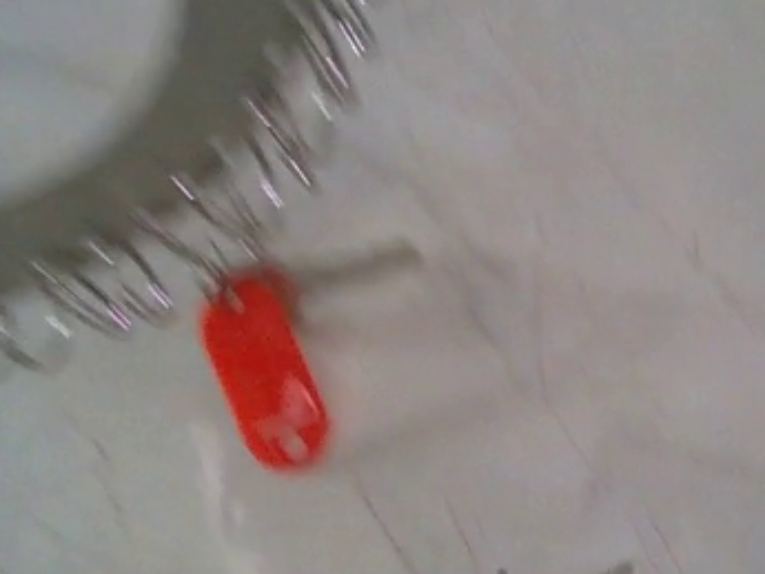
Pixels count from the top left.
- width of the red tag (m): 0.021
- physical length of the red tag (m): 0.050
